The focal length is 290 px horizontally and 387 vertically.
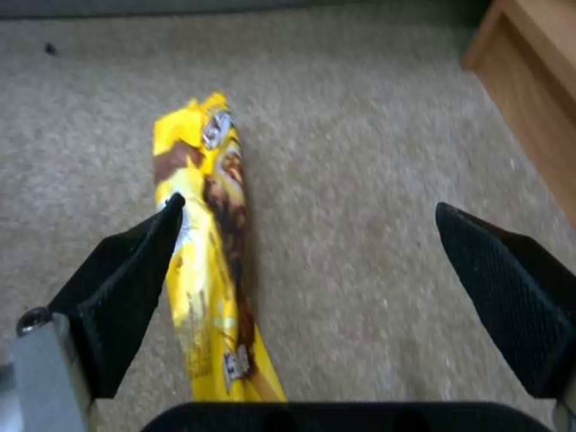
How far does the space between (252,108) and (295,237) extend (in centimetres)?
10.5

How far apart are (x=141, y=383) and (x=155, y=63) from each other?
0.698ft

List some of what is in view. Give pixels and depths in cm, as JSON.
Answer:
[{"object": "yellow wrapper", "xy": [210, 251], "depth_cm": 16.4}]

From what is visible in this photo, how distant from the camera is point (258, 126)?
0.847 feet

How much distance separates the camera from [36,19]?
0.28 meters

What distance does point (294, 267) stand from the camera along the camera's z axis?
0.683ft

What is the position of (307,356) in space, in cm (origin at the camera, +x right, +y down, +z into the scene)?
(1.2, 6.7, 18.5)

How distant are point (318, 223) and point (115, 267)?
160 mm

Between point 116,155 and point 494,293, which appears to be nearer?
point 494,293

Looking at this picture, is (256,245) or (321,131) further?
(321,131)

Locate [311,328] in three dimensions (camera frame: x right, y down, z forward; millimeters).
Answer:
(15, 56, 192)

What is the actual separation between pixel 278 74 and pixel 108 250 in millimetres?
234

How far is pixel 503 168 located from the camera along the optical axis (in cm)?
27.5

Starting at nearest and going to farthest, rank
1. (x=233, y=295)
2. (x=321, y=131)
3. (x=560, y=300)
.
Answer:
(x=560, y=300)
(x=233, y=295)
(x=321, y=131)

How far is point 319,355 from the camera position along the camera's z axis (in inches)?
7.33

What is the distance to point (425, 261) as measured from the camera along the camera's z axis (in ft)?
0.73

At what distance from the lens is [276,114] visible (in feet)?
0.87

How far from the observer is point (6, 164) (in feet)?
0.69
